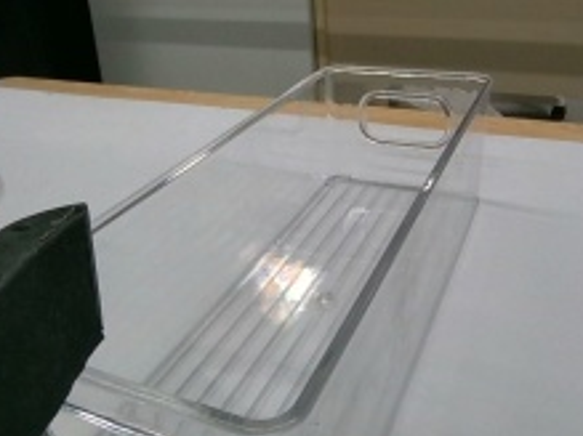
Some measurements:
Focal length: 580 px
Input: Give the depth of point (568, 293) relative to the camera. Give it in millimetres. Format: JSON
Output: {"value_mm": 253}
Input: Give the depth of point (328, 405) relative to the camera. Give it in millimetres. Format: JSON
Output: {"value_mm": 129}
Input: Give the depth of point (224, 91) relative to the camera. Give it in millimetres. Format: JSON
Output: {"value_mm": 1724}
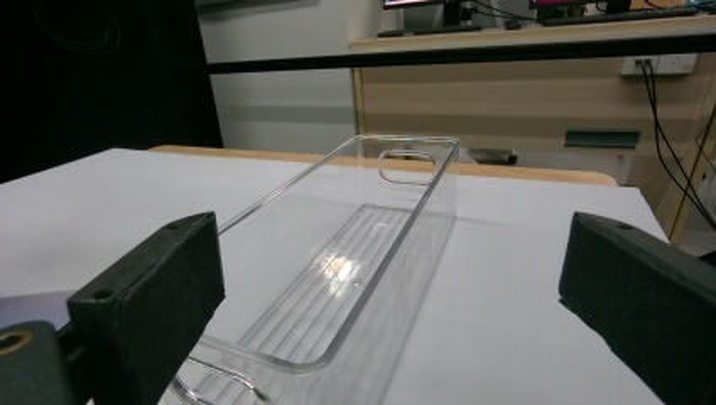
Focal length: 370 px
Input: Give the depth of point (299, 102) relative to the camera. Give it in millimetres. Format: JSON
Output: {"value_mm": 1628}
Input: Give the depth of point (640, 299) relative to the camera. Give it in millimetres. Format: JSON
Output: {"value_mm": 71}
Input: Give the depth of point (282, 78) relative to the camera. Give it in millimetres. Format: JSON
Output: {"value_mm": 1610}
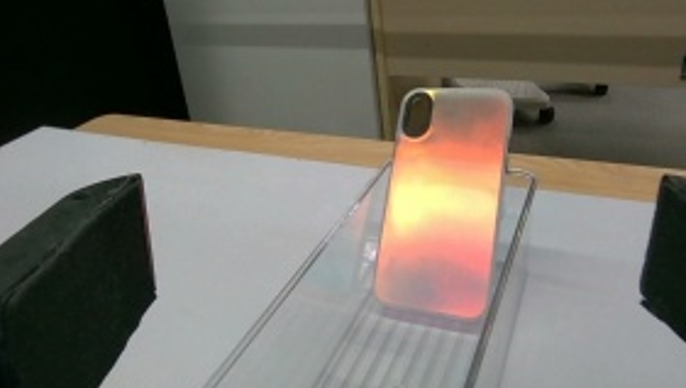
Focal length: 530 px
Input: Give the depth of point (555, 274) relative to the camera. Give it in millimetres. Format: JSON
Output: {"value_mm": 350}
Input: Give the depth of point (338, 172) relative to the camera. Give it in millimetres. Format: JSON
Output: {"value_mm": 507}
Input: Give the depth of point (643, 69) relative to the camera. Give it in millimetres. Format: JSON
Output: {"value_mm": 1280}
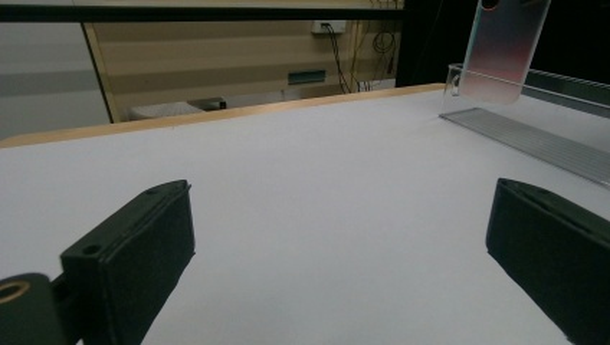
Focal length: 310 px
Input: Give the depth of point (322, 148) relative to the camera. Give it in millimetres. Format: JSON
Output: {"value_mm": 354}
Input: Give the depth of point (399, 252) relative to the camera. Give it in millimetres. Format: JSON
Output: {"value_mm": 216}
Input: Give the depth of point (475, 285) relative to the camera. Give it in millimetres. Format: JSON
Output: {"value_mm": 192}
